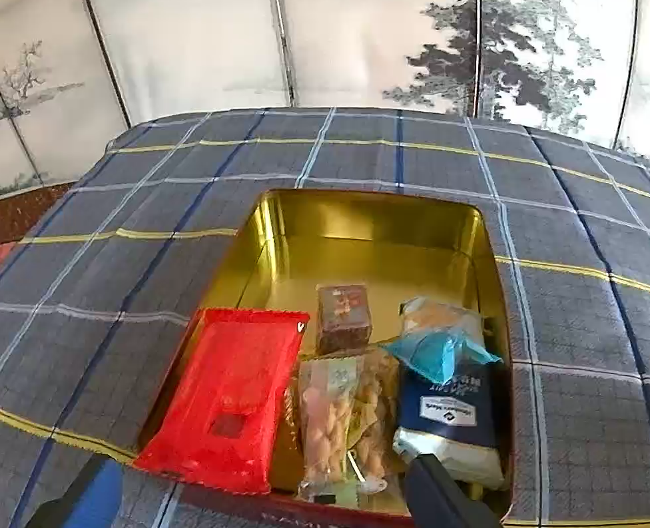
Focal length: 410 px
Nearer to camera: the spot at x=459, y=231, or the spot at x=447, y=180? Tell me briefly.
The spot at x=459, y=231 is in front.
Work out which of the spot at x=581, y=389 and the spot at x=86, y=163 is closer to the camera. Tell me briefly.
The nearer one is the spot at x=581, y=389.
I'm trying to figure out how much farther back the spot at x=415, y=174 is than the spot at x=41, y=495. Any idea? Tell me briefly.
26.9 centimeters.
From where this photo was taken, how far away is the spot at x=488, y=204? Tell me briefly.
Roughly 40.1 centimeters.
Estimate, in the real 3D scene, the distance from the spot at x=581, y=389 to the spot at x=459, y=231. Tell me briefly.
The distance is about 15.2 centimeters.
